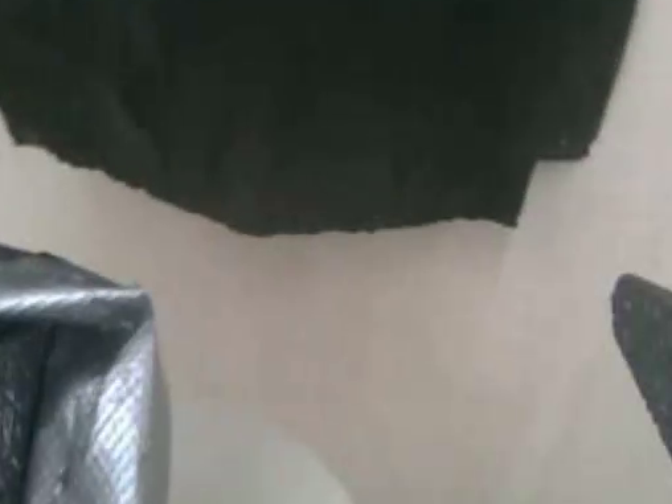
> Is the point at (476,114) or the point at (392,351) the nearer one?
point at (476,114)
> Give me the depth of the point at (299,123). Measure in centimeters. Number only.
28.8
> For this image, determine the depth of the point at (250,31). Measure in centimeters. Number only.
26.6
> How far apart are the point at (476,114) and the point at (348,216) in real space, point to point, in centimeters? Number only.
7.1
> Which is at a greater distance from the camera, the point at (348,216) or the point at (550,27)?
point at (348,216)
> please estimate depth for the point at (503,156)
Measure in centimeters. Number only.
29.7
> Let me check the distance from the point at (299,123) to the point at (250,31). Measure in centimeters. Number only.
3.8
